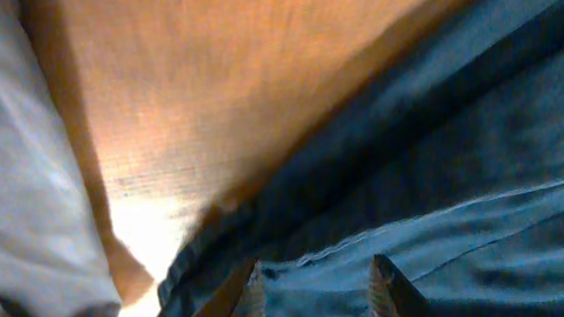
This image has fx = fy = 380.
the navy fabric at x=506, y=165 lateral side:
right
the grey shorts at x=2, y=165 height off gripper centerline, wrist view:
0.5 cm up
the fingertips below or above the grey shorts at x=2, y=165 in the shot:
below
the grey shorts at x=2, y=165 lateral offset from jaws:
11.3 cm left
